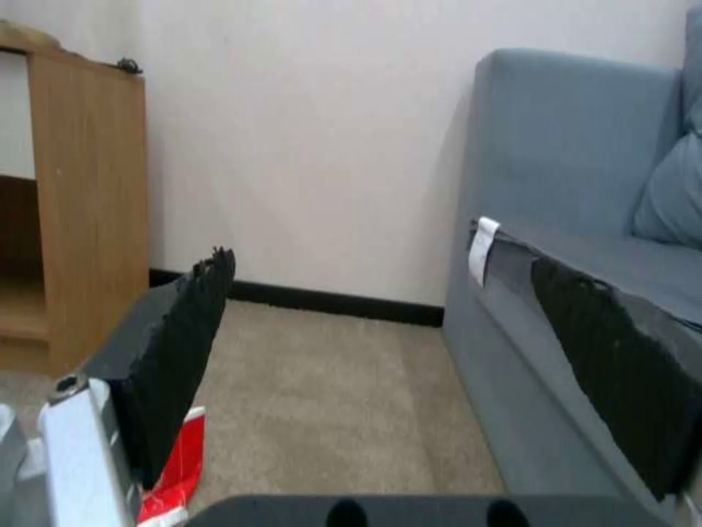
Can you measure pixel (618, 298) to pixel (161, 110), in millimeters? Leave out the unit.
1090
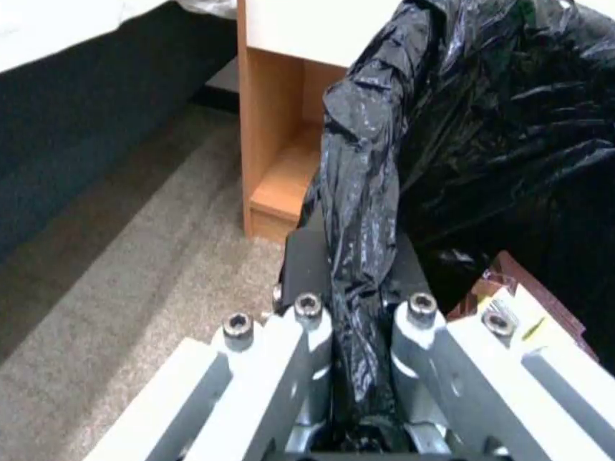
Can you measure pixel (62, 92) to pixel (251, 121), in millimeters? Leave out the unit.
274
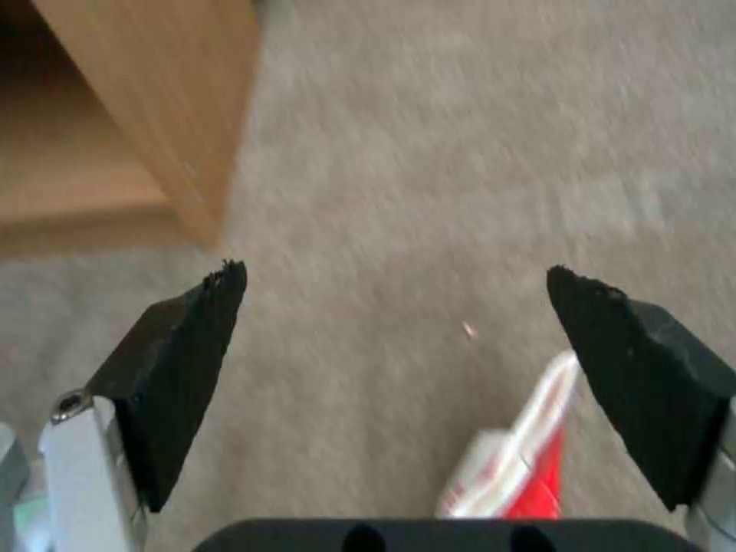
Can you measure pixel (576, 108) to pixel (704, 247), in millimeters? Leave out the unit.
166
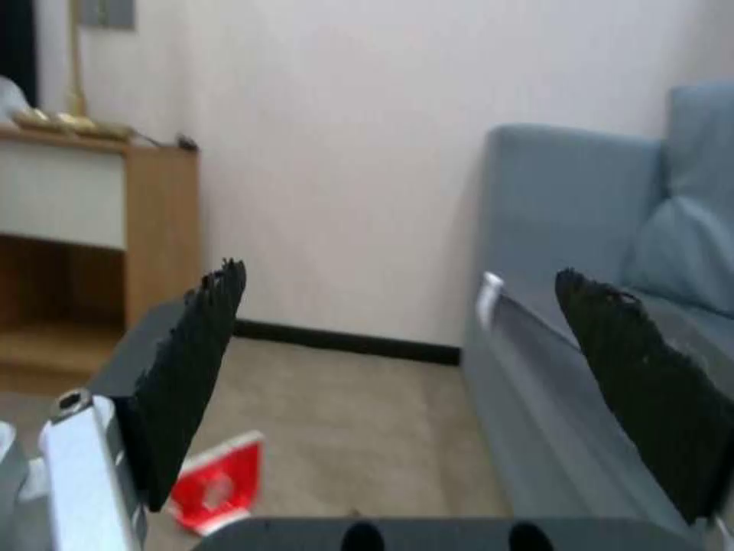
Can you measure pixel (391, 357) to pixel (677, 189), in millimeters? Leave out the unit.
842
